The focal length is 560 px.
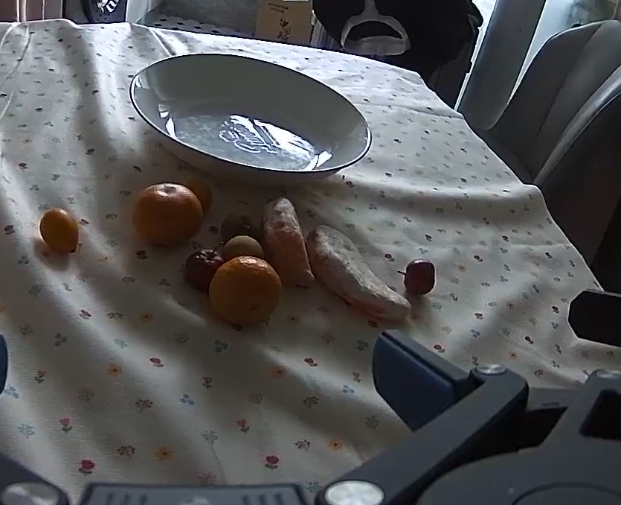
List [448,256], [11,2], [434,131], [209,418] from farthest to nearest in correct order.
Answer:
[11,2] > [434,131] > [448,256] > [209,418]

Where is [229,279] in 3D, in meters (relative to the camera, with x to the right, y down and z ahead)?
(-0.044, 0.015, 0.303)

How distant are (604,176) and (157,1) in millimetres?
2330

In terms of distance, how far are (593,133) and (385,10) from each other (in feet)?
2.041

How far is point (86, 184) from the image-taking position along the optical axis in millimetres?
371

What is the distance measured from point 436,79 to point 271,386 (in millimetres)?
1345

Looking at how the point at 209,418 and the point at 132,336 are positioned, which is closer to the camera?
the point at 209,418

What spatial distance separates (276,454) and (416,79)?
609 mm

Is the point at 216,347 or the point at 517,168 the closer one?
the point at 216,347

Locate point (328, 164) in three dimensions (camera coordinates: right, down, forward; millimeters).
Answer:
(15, -72, 453)

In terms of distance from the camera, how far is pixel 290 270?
1.127ft

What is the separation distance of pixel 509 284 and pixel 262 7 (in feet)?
7.973

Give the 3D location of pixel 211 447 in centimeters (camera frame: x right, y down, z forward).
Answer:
(-4.4, 9.5, 25.3)

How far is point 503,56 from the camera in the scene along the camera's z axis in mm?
1406

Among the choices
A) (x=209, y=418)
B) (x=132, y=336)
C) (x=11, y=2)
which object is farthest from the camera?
(x=11, y=2)

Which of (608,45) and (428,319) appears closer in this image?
(428,319)

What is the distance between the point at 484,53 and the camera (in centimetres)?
143.7

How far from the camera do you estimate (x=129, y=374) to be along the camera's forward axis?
264 mm

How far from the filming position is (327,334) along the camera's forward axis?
334 mm

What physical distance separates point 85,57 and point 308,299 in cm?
35.6

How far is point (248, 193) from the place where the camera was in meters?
0.420

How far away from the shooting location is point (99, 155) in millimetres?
398

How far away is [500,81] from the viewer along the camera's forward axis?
1.441m
